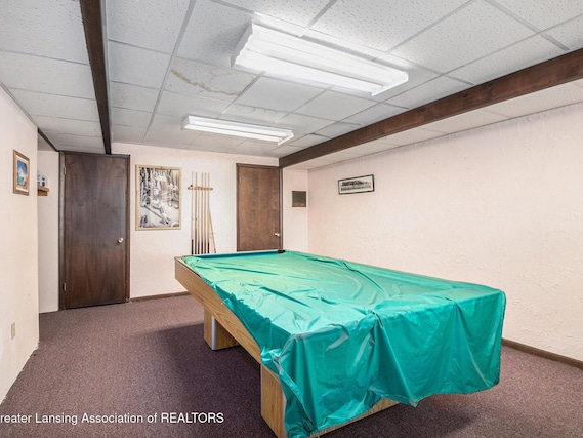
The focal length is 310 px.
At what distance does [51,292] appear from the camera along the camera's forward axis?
13.2 ft

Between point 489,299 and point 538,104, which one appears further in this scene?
point 538,104

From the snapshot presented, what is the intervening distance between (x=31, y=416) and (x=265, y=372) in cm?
152

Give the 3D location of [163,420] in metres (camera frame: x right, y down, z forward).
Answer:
(-0.78, 1.22, 1.87)

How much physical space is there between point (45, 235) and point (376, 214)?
4.44 meters

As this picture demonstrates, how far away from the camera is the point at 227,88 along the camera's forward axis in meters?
2.50

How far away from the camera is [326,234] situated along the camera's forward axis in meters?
5.47

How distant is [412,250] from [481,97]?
1940 millimetres

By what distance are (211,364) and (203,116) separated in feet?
7.76

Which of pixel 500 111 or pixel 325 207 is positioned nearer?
pixel 500 111

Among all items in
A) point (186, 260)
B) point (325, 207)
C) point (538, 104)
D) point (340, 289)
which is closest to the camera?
point (340, 289)

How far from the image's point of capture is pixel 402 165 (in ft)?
13.3

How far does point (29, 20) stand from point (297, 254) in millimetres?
3021

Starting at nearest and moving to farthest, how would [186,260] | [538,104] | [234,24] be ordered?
[234,24]
[538,104]
[186,260]

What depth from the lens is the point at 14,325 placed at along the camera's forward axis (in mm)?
2298

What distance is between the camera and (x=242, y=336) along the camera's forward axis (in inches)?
66.5

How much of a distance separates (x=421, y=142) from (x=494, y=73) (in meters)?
1.50

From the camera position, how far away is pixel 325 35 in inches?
70.4

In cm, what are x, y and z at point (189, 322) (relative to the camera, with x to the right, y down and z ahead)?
(-120, 121, 359)

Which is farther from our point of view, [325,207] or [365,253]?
[325,207]

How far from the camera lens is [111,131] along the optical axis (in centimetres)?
345

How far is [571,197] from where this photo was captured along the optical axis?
258 cm

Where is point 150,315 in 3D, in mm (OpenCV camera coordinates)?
(-1770, 1203, 3843)
